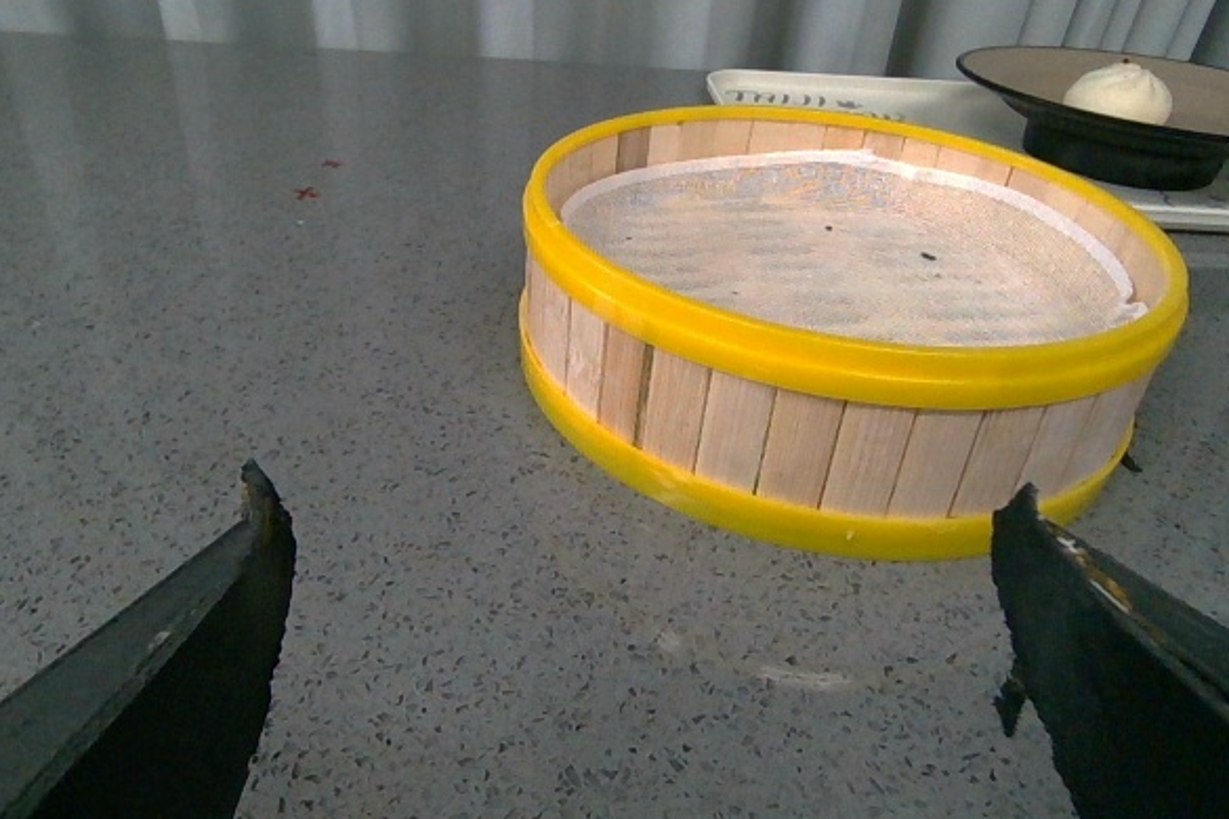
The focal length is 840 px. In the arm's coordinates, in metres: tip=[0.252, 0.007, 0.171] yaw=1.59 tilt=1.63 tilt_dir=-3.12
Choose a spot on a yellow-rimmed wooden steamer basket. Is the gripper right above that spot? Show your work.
Yellow-rimmed wooden steamer basket: at (782, 431)
Spot straight below the gripper: below the picture
Offset right in the picture ≈ 0.050 m
Offset up in the picture ≈ 0.105 m
Picture right, in the arm's axes = (cos(yaw), sin(yaw)) = (cos(1.59), sin(1.59)) = (-0.019, 1.000)
Picture up, in the arm's axes = (-sin(yaw), cos(yaw)) = (-1.000, -0.019)
Move = offset right × picture right + offset up × picture up = 0.050 × (-0.019, 1.000) + 0.105 × (-1.000, -0.019) = (-0.106, 0.048) m
Target = tip + move = (0.252, 0.007) + (-0.106, 0.048) = (0.146, 0.055) m
Distance to move = √((-0.106)² + 0.048²) = 0.116 m
Lined up (within 0.02 m)? 0.116 ≥ 0.02, so no
